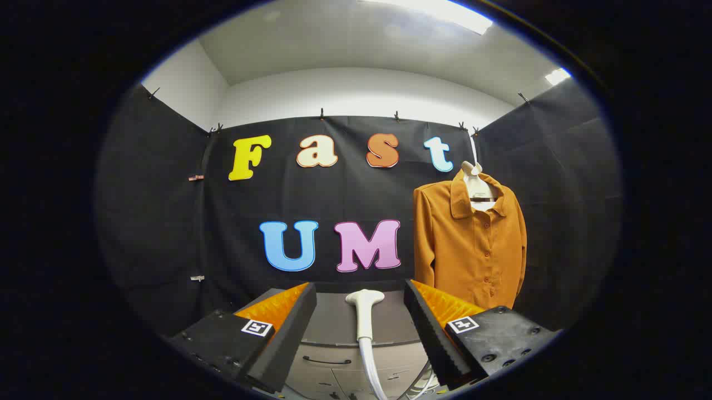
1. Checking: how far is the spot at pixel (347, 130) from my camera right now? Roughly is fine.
1039 millimetres
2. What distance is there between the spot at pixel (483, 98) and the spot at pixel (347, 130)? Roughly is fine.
1831 millimetres
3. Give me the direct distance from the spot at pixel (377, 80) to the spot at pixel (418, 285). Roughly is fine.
1729 millimetres
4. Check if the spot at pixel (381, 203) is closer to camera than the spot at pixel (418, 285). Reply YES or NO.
NO
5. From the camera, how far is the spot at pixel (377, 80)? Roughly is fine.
1212 millimetres
